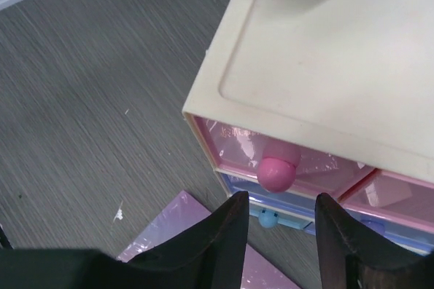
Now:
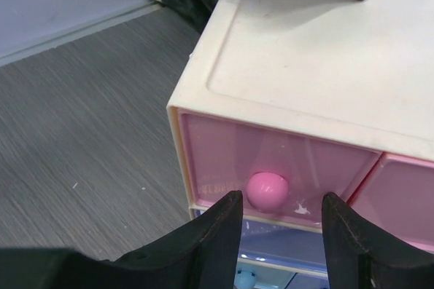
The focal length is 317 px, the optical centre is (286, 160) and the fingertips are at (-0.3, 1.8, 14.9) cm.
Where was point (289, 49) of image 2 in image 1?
[305, 39]
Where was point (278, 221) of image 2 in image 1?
[289, 191]
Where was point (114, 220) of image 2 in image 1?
[160, 147]
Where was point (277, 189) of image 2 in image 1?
[284, 173]
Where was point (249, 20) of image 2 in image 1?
[268, 1]
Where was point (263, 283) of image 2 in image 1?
[285, 220]
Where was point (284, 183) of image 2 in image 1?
[291, 168]
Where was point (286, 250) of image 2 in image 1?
[303, 202]
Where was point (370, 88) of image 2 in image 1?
[382, 87]
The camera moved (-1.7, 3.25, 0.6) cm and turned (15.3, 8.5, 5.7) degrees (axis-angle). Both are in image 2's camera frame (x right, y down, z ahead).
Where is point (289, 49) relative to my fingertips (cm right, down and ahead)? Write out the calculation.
Same point in image 1: (305, 39)
Lens distortion: small
With the camera's turn undone = (305, 39) rotated by (-15.3, -8.5, -5.7) degrees = (251, 130)
Disparity in y = 130 - 49 = 81 px
Pixels from centre = 130 - 160 = -30 px
Depth = (focal length * move down - pixels from centre * move ahead) / disparity = (317 * 3.25 - (-30) * 0.6) / 81 = (1030.25 - (-18)) / 81 = 1048.25 / 81 = 12.9 cm
Right of the camera = (x - centre x) * depth / focal length = (289 - 286) * 12.9 / 317 = 0.1 cm
Down from the camera = (y - centre y) * depth / focal length = (49 - 160) * 12.9 / 317 = -4.5 cm
Offset = (right, down, depth) - fingertips = (0.1, -4.5, 12.9) - (-0.3, 1.8, 14.9) = (0.4, -6.3, -2.0) cm
Between the fingers? no
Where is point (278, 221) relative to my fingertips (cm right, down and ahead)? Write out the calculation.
Same point in image 1: (289, 191)
Lens distortion: small
With the camera's turn undone = (289, 191) rotated by (-15.3, -8.5, -5.7) degrees = (248, 284)
Disparity in y = 284 - 221 = 63 px
Pixels from centre = 284 - 160 = 124 px
Depth = (focal length * move down - pixels from centre * move ahead) / disparity = (317 * 3.25 - 124 * 0.6) / 63 = (1030.25 - 74.4) / 63 = 955.85 / 63 = 15.2 cm
Right of the camera = (x - centre x) * depth / focal length = (278 - 286) * 15.2 / 317 = -0.4 cm
Down from the camera = (y - centre y) * depth / focal length = (221 - 160) * 15.2 / 317 = 2.9 cm
Offset = (right, down, depth) - fingertips = (-0.4, 2.9, 15.2) - (-0.3, 1.8, 14.9) = (-0.1, 1.1, 0.3) cm
Between the fingers? yes
